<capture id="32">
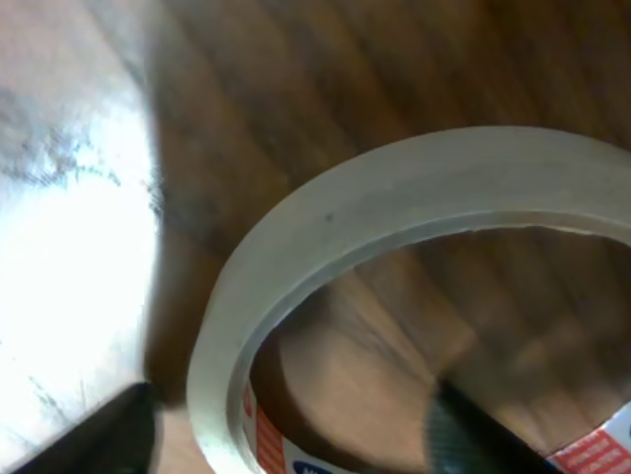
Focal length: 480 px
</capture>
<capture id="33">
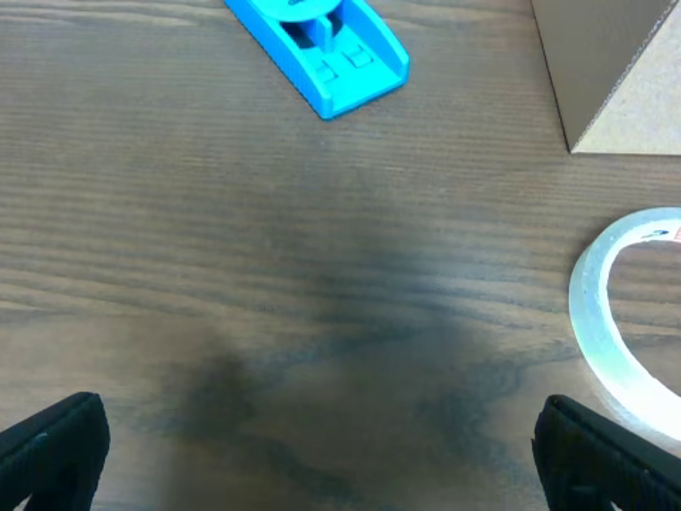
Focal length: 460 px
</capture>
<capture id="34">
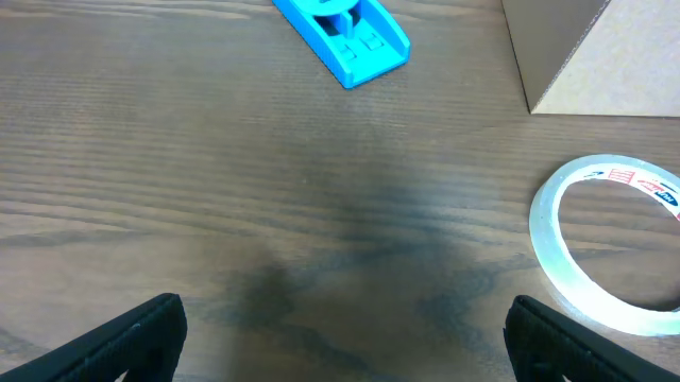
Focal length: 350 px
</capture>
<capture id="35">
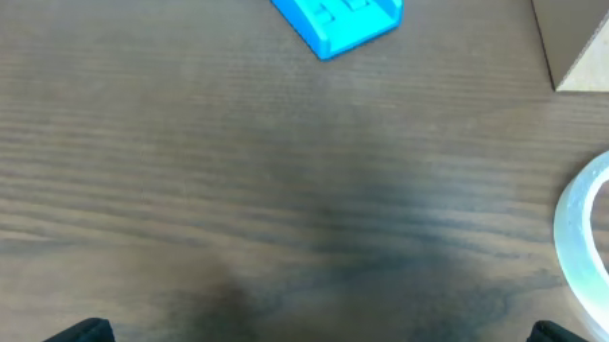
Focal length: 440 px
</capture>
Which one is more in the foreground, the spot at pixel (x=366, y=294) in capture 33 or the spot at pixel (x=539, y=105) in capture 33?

The spot at pixel (x=366, y=294) in capture 33 is the nearer one.

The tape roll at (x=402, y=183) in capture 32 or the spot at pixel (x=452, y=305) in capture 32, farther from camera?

The more distant is the spot at pixel (x=452, y=305) in capture 32.

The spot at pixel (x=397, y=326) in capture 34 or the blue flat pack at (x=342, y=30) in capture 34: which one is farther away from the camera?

The blue flat pack at (x=342, y=30) in capture 34, it's more distant.

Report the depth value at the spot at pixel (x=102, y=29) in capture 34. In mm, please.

Estimated at 268mm.

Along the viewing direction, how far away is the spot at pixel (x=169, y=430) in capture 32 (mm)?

Close to 101mm.

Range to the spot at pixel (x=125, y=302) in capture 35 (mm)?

176mm or so.

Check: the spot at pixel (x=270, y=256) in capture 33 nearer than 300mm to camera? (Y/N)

Y

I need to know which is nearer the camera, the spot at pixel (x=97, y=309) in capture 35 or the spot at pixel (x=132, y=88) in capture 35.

The nearer one is the spot at pixel (x=97, y=309) in capture 35.

